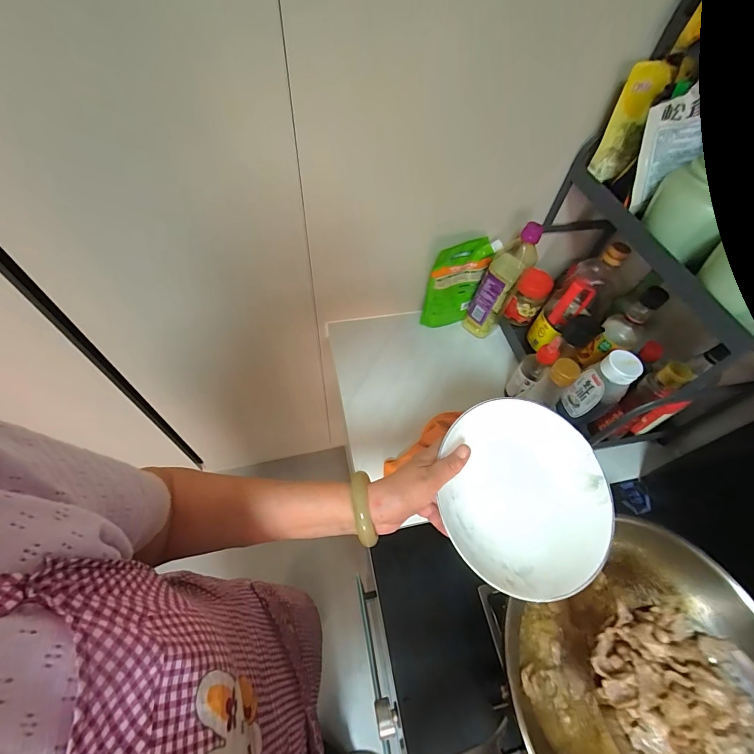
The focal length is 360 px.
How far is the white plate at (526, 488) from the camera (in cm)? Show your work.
Edge pixels: (526, 400), (526, 601)
True size ~ 22.2 cm
Size in pixels = 601 - 400 = 201 px
Depth = focal length * true size / size in pixels = 360 * 22.2 / 201 = 39.8 cm
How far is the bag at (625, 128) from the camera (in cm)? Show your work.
Edge pixels: (658, 60), (601, 182)
True size ~ 20.4 cm
Size in pixels = sqrt((658 - 601)**2 + (182 - 60)**2) = 135 px
Depth = focal length * true size / size in pixels = 360 * 20.4 / 135 = 54.4 cm
